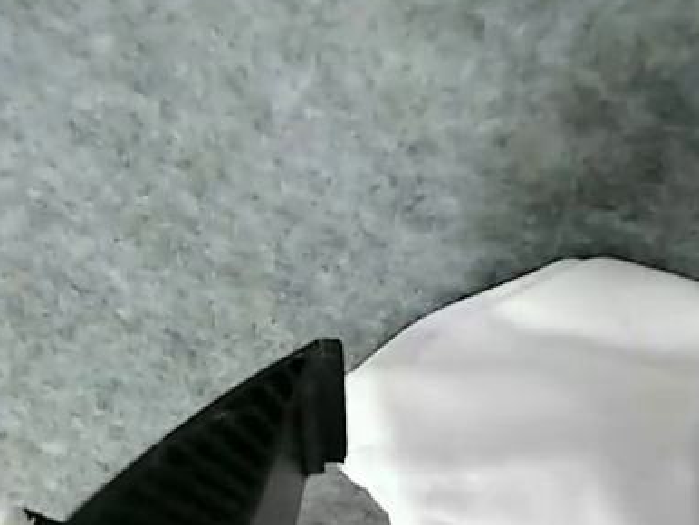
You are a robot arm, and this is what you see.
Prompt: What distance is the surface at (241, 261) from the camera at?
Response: ~15.5 centimetres.

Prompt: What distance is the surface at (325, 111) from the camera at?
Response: ~12.7 centimetres.

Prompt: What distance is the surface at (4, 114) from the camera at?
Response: ~13.8 centimetres.

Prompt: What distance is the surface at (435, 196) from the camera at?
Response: ~13.5 centimetres.

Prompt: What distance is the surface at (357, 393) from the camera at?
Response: ~15.9 centimetres.

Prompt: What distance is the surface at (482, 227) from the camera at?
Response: ~13.9 centimetres.

